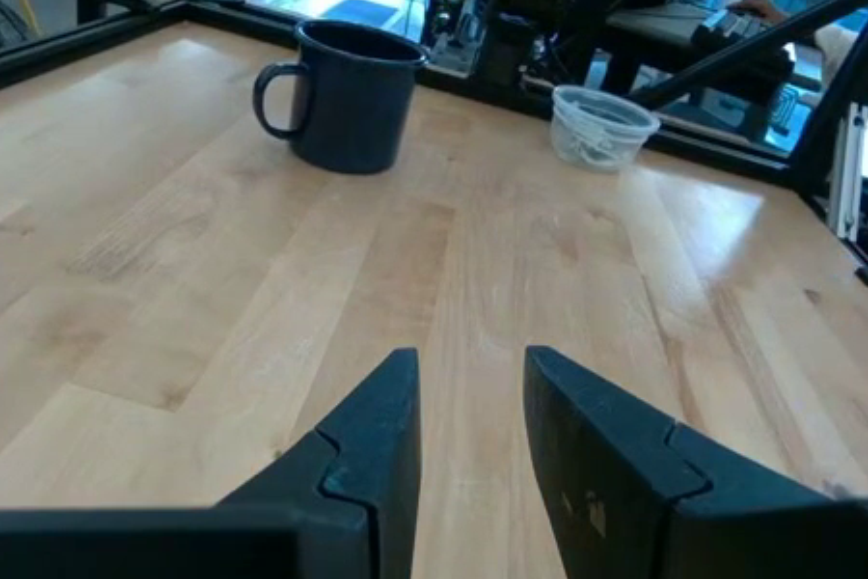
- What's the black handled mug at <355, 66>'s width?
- Best guess: 10.9 cm.
